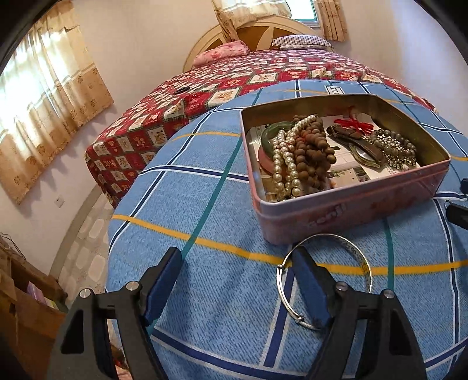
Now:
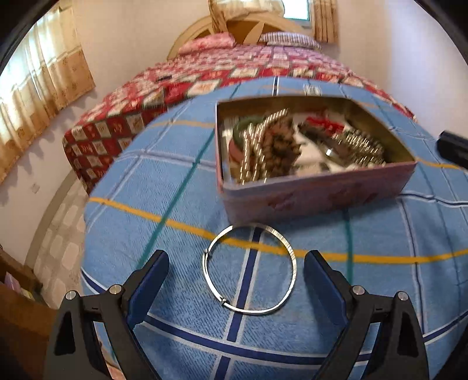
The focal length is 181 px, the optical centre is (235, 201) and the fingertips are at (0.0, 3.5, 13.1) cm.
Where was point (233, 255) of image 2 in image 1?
[270, 274]
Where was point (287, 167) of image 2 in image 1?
[322, 175]
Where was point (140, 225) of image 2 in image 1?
[167, 244]
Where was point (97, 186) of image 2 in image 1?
[120, 202]
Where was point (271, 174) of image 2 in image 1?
[305, 184]
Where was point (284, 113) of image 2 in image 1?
[313, 117]
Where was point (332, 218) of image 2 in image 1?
[372, 229]
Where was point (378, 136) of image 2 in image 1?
[407, 134]
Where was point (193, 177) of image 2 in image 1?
[222, 190]
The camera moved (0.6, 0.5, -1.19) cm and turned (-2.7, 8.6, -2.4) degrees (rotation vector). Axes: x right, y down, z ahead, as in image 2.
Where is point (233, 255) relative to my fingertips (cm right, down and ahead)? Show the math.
In image 1: (270, 274)
Lens distortion: too large to triangulate
Estimated depth ≈ 12.9 cm
Right of the camera ≈ -0.2 cm
Down from the camera ≈ 4.0 cm
From the fingertips = (right, down, depth) - fingertips = (-0.2, 4.0, 12.9) - (0.0, 3.5, 13.1) = (-0.2, 0.5, -0.2) cm
Between the fingers? yes
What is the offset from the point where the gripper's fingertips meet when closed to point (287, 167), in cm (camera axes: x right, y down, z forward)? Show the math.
In image 1: (322, 175)
Lens distortion: small
Corrected for the turn = (322, 175) rotated by (2.7, -8.6, 2.4) degrees = (292, 171)
Disparity in x = 292 - 287 = 5 px, too small to triangulate
Estimated depth ≈ 15.0 cm
Right of the camera ≈ 4.4 cm
Down from the camera ≈ -3.0 cm
From the fingertips = (right, down, depth) - fingertips = (4.4, -3.0, 15.0) - (0.0, 3.5, 13.1) = (4.4, -6.5, 1.9) cm
Between the fingers? no
